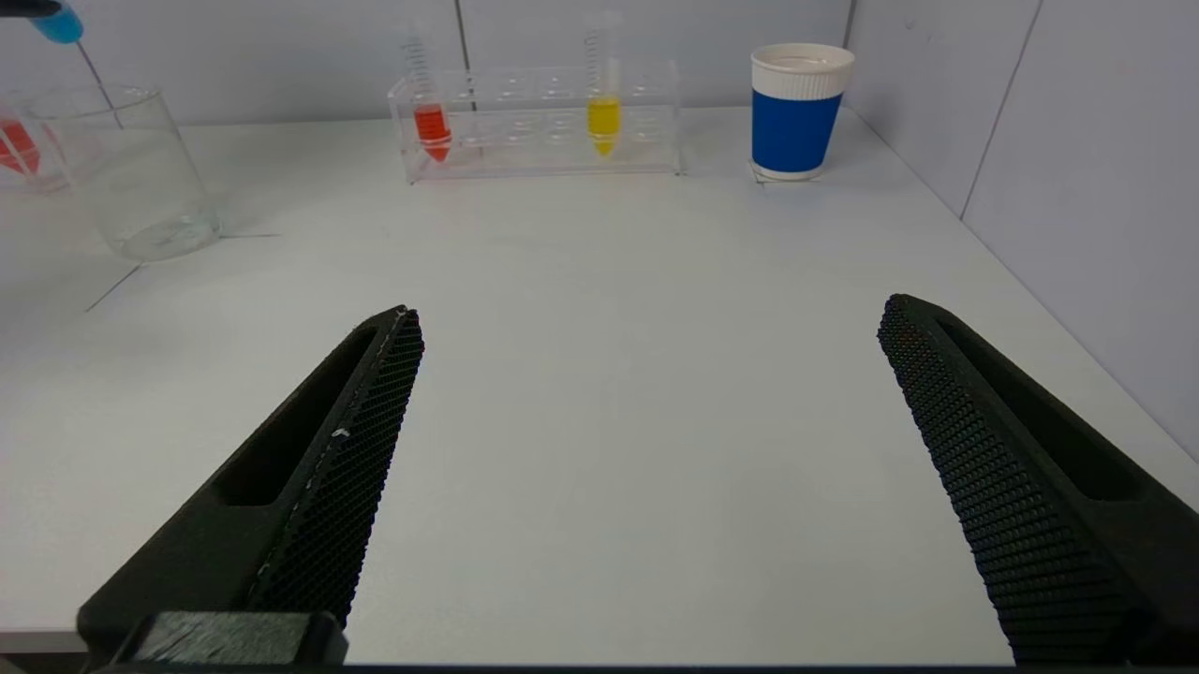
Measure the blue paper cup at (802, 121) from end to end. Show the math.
Actual size: about 10.7 cm
Endpoints: (802, 43), (802, 179)
Apparent size = 179 - 43 = 136 px
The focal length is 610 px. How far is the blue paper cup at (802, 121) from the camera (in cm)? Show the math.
Depth = focal length * actual size / apparent size = 610 * 10.7 / 136 = 48.0 cm
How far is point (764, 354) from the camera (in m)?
0.330
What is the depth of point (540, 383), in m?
0.318
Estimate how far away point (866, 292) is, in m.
0.373
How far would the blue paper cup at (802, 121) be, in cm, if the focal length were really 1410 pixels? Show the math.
Depth = focal length * actual size / apparent size = 1410 * 10.7 / 136 = 110.9 cm
